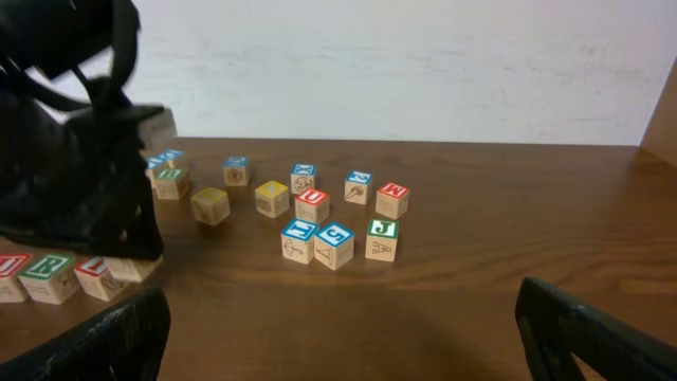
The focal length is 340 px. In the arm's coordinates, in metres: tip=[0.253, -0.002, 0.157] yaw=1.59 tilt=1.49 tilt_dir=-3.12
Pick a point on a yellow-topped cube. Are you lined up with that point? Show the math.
Yellow-topped cube: at (271, 194)
Where the gripper would land if lowered straight down: below the image
Gap right in the image: about -0.077 m
Gap up in the image: about 0.285 m
Image right, in the arm's axes = (cos(yaw), sin(yaw)) = (cos(1.59), sin(1.59)) = (-0.019, 1.000)
Image up, in the arm's axes = (-sin(yaw), cos(yaw)) = (-1.000, -0.019)
Move = gap right * image right + gap up * image up = -0.077 * (-0.019, 1.000) + 0.285 * (-1.000, -0.019) = (-0.284, -0.082) m
Goal = tip + move = (0.253, -0.002) + (-0.284, -0.082) = (-0.031, -0.084) m
Length of the move = sqrt((-0.284)^2 + (-0.082)^2) = 0.296 m
Lined up (within 0.02 m)? 0.296 >= 0.02, so no
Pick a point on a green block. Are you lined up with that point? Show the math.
Green block: at (384, 229)
Where the gripper would land if lowered straight down: below the image
Gap right in the image: about 0.049 m
Gap up in the image: about 0.222 m
Image right, in the arm's axes = (cos(yaw), sin(yaw)) = (cos(1.59), sin(1.59)) = (-0.019, 1.000)
Image up, in the arm's axes = (-sin(yaw), cos(yaw)) = (-1.000, -0.019)
Move = gap right * image right + gap up * image up = 0.049 * (-0.019, 1.000) + 0.222 * (-1.000, -0.019) = (-0.223, 0.045) m
Goal = tip + move = (0.253, -0.002) + (-0.223, 0.045) = (0.030, 0.043) m
Length of the move = sqrt((-0.223)^2 + 0.045^2) = 0.227 m
Lined up (within 0.02 m)? 0.227 >= 0.02, so no
